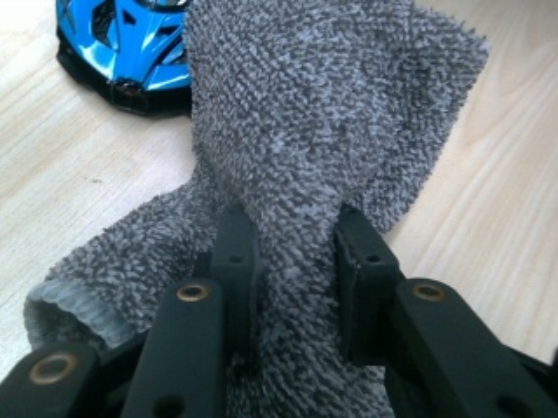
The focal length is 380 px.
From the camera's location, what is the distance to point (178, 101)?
0.143 m

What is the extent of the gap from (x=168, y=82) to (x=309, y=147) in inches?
2.81

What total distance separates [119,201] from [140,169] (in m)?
0.014

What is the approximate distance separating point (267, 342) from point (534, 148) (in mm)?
174

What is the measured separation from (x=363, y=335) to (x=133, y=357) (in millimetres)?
45

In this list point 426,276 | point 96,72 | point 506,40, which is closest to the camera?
point 96,72

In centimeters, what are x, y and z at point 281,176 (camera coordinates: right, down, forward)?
(0.0, -0.8, 9.0)

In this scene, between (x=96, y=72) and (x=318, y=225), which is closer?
(x=318, y=225)

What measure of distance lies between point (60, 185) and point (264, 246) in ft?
0.289

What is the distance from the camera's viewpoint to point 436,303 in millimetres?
69

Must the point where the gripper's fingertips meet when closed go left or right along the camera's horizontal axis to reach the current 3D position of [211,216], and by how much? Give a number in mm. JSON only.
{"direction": "left", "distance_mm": 21}

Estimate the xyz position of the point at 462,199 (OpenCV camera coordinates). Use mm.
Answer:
(79, -4, 170)

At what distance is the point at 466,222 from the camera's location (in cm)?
16.6

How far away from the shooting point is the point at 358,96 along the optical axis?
9.9 centimetres

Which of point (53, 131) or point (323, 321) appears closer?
point (323, 321)

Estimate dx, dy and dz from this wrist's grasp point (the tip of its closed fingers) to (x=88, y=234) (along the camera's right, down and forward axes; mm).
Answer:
(-68, 1, 13)

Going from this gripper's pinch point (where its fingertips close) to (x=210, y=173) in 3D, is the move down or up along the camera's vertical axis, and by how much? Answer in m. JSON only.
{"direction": "up", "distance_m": 0.018}

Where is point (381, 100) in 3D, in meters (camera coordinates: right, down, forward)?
(0.027, -0.029, 0.103)

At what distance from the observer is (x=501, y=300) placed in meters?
0.158

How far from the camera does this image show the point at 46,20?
15.1 centimetres

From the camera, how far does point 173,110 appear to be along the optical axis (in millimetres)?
148

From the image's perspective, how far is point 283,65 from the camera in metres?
0.095

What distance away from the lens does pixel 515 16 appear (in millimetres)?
221

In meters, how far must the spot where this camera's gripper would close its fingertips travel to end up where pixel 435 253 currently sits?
0.076

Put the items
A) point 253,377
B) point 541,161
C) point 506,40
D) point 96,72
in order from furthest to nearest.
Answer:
1. point 506,40
2. point 541,161
3. point 96,72
4. point 253,377
